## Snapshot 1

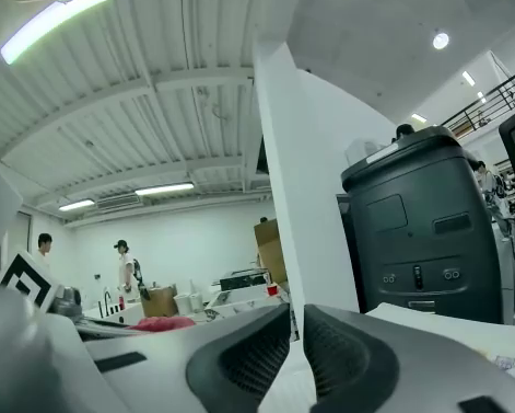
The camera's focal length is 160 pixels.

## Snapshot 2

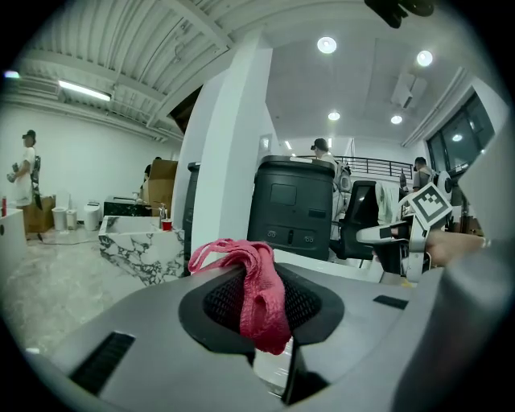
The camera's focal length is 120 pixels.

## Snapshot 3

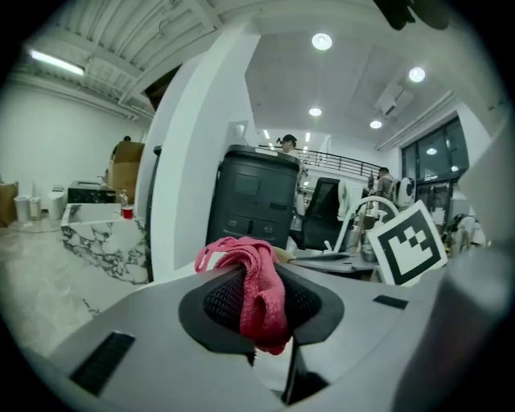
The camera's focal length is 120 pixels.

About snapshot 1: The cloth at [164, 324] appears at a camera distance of 17.7 centimetres.
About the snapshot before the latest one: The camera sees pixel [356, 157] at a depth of 463.2 centimetres.
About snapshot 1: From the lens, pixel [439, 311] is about 27.8 centimetres away.
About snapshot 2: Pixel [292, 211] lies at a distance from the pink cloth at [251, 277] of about 67.1 centimetres.
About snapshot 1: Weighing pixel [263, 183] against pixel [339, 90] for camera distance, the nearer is pixel [339, 90].
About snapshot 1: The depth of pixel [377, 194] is 55.5 centimetres.
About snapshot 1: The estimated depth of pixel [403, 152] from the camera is 43.4 centimetres.
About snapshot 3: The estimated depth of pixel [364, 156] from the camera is 516.6 centimetres.
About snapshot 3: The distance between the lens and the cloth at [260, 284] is 9.0 centimetres.
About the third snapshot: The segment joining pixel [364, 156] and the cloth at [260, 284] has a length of 814.2 centimetres.
